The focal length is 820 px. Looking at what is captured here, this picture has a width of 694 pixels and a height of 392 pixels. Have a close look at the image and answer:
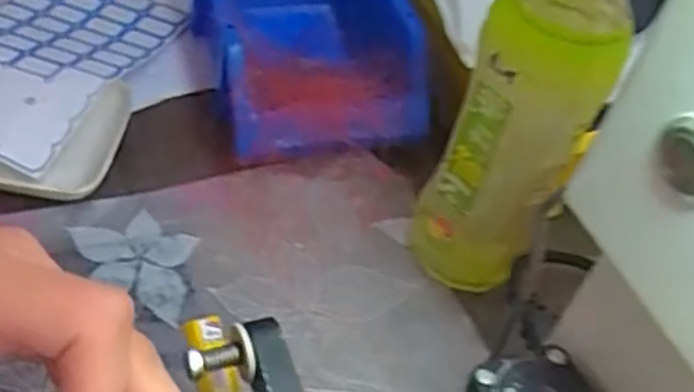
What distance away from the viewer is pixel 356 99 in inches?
20.01

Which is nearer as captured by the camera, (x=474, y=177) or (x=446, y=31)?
(x=474, y=177)

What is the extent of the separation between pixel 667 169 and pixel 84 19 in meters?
0.456

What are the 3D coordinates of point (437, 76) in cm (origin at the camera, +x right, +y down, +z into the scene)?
(5.4, -7.1, 48.9)

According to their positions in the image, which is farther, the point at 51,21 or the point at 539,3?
the point at 51,21

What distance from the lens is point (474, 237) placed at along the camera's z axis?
44.8 centimetres

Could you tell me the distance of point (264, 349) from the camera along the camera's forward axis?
0.893 feet

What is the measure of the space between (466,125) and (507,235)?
7.2 cm

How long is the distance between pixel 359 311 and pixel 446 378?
6.2 centimetres

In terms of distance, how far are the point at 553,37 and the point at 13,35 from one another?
0.346m

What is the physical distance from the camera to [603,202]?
0.237 meters

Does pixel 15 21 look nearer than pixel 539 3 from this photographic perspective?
No

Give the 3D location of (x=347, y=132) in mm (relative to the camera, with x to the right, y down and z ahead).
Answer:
(0, -39, 503)

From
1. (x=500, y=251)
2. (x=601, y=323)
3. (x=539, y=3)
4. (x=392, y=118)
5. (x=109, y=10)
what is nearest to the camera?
(x=601, y=323)

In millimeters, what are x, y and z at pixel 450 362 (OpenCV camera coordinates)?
(54, 86, 436)

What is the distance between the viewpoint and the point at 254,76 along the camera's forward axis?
509 millimetres

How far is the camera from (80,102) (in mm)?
487

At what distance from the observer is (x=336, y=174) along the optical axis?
20.05 inches

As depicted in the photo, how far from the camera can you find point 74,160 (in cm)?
46.5

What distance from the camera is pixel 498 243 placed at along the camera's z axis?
449mm

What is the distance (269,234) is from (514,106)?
0.568 feet

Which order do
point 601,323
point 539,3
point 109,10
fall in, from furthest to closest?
1. point 109,10
2. point 539,3
3. point 601,323

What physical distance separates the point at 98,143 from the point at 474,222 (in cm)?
22.1
